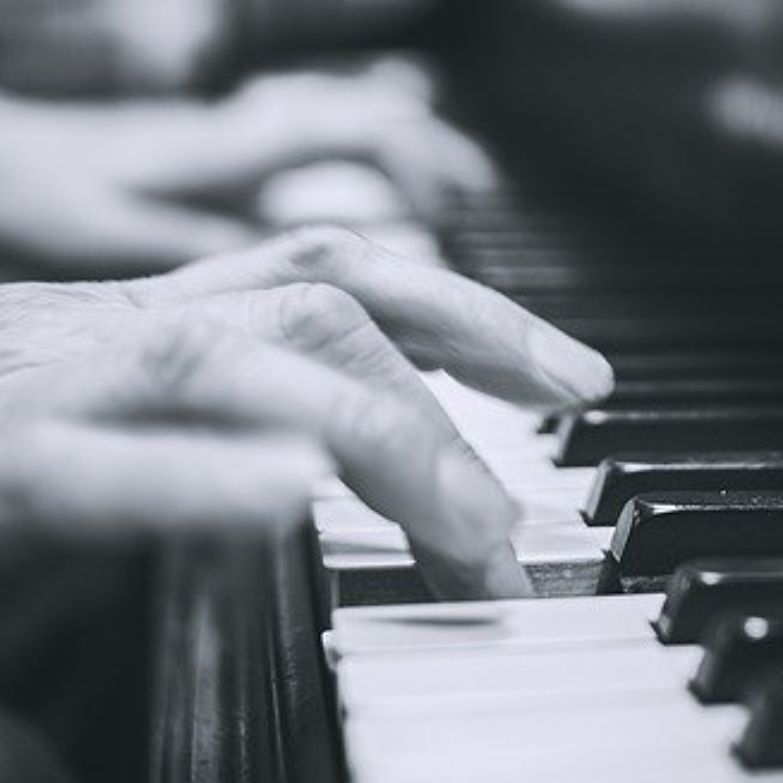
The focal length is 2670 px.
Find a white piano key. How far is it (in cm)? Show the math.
Position in the image: (506, 678)
Edges: (338, 688), (697, 664)
Size in the image = √((697 − 338)² + (688 − 664)²) = 360 px
Physical size ≈ 5.1 cm
Distance from the camera = focal length × physical size ÷ size in the image = 2670 × 5.1 ÷ 360 = 37.8 cm
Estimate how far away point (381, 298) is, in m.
0.45
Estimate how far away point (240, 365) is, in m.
0.37
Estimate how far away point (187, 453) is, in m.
0.35
